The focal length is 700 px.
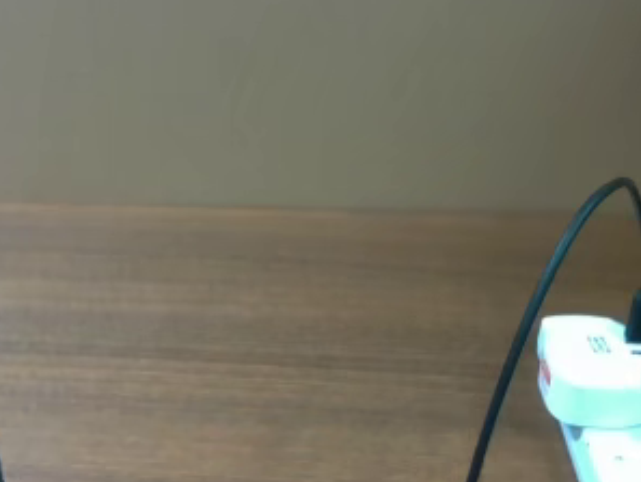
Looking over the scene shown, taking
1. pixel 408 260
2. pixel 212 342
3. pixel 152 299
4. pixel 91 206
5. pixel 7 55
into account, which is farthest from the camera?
pixel 91 206

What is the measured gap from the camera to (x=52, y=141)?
63.4 cm

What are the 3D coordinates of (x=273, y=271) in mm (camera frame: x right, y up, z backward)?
(-36, -23, -540)

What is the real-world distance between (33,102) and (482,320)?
1.402ft

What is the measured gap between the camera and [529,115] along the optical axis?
60.2cm

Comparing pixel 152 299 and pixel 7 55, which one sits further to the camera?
pixel 7 55

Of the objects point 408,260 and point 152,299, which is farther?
point 408,260

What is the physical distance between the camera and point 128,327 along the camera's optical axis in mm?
469

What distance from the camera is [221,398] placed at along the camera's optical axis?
0.403 m

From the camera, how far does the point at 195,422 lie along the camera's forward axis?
384 millimetres

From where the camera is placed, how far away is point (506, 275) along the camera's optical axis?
53.1 centimetres

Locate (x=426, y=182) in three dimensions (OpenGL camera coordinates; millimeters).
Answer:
(97, 53, -635)

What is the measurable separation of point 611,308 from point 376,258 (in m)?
0.178

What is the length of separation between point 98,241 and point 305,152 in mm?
193

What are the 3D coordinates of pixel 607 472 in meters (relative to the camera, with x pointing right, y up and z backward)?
(0.130, -0.105, -0.314)

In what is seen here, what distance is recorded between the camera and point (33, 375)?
42.4 cm

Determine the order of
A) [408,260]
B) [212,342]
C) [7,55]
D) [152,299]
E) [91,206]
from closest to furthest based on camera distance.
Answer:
[212,342] < [152,299] < [408,260] < [7,55] < [91,206]

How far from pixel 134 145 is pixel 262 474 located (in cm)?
37.2

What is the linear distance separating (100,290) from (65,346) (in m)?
0.070

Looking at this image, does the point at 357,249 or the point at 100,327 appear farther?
the point at 357,249

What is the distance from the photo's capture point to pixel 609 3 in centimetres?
55.7

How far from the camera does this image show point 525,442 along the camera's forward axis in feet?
1.209

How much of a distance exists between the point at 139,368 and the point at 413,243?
25.3 cm
